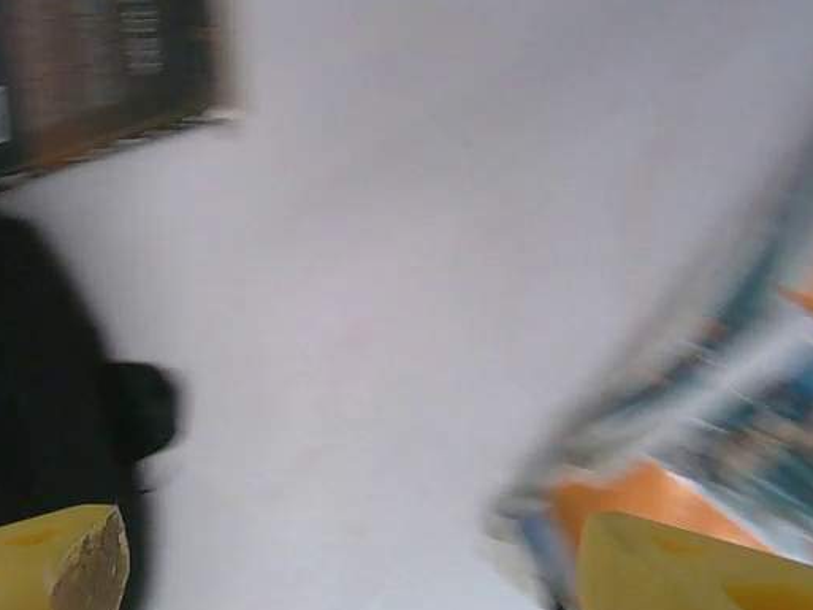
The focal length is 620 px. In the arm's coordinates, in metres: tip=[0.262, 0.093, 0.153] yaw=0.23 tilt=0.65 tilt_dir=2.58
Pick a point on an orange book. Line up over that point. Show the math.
Orange book: at (728, 428)
Going straight down, the gripper lands at: (538, 409)
Gap right in the image ≈ 0.056 m
Gap up in the image ≈ 0.000 m
Image right, in the arm's axes = (cos(yaw), sin(yaw)) = (cos(0.23), sin(0.23)) = (0.974, 0.228)
Image up, in the arm's axes = (-sin(yaw), cos(yaw)) = (-0.228, 0.974)
Move = gap right × image right + gap up × image up = 0.056 × (0.974, 0.228) + 0.000 × (-0.228, 0.974) = (0.055, 0.013) m
Target = tip + move = (0.262, 0.093) + (0.055, 0.013) = (0.317, 0.106) m
Distance to move = √(0.055² + 0.013²) = 0.057 m
Lined up to begin with (within 0.02 m)? 0.057 ≥ 0.02, so no
